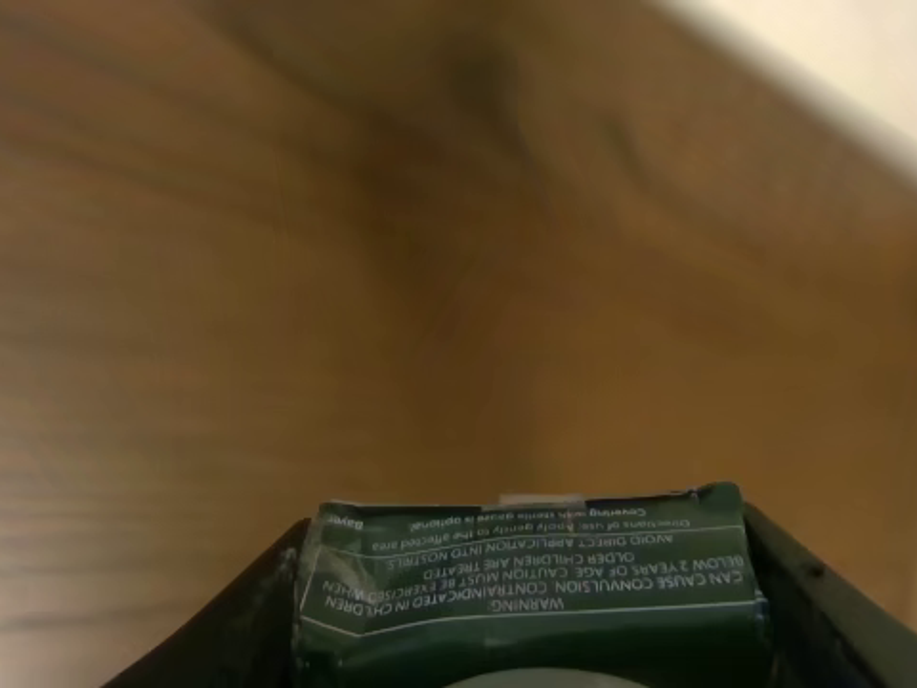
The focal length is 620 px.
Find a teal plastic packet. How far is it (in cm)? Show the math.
Position in the image: (600, 585)
Edges: (298, 585), (757, 585)
Size in pixels = 757 − 298 = 459 px
Physical size ≈ 5.2 cm
Distance = focal length × physical size / size in pixels = 620 × 5.2 / 459 = 7.0 cm
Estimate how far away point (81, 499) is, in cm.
20.5
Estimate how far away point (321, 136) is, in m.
0.24
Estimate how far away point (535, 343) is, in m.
0.31
